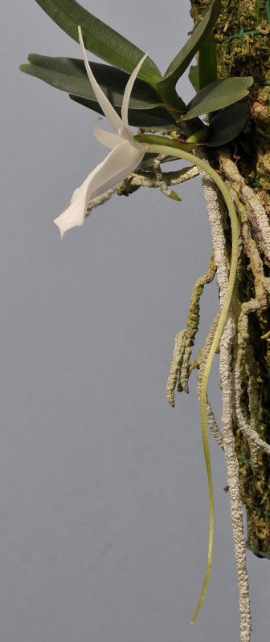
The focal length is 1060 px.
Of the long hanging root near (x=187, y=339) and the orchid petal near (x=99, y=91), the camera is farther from the long hanging root.
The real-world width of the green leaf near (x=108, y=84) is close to 12 mm.
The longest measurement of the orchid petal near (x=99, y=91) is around 26 mm.
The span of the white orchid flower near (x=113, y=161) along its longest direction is 47 mm.
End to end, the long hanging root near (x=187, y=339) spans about 42 mm.
